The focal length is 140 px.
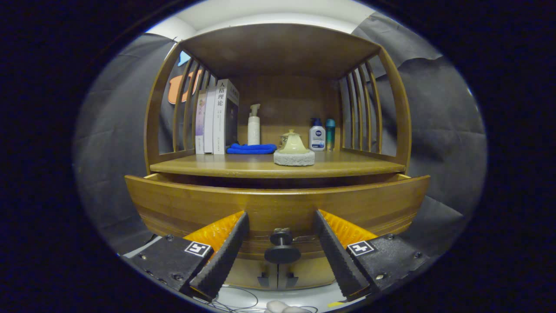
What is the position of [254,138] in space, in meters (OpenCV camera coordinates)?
(-0.096, -0.080, 0.485)

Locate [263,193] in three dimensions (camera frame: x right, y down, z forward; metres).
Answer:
(-0.019, 0.041, 0.137)

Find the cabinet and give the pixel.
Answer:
(278,278)

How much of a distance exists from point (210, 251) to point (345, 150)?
537mm

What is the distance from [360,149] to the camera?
1.318 ft

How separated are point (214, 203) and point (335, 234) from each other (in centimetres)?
12.7

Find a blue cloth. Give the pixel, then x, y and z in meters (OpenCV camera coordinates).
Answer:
(251, 148), at (-0.088, -0.032, 0.397)

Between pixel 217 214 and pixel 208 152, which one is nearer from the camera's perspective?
pixel 217 214

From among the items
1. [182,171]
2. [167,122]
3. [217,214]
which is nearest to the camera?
[217,214]

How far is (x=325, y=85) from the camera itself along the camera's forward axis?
0.506 meters

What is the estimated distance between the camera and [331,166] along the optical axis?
0.235 m

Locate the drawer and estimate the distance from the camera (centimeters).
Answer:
[278,204], 13.8 centimeters

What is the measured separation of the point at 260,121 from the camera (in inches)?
20.56

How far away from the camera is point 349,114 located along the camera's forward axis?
1.520 ft

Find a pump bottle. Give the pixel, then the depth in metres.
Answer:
(254, 126), 0.480 metres

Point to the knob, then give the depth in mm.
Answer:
[281, 248], 100 mm

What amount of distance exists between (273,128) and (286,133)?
70mm

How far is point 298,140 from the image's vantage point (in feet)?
0.814

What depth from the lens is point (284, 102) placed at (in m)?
0.514

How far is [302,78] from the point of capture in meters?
0.499

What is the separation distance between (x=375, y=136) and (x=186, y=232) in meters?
0.503

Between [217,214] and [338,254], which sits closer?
[338,254]
